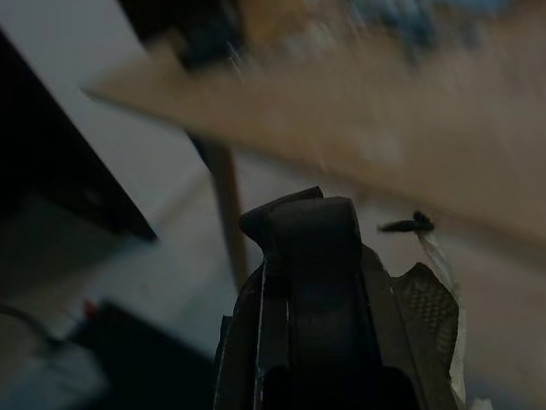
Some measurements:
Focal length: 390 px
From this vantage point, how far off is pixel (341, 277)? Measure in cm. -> It's 8.3 cm away.
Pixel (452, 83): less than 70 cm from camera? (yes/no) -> yes
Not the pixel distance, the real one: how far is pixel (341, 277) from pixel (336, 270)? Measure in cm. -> It's about 0.2 cm.
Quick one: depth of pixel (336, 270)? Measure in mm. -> Looks like 84 mm.
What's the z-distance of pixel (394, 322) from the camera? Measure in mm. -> The depth is 73 mm.
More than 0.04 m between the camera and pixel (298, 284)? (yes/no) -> yes
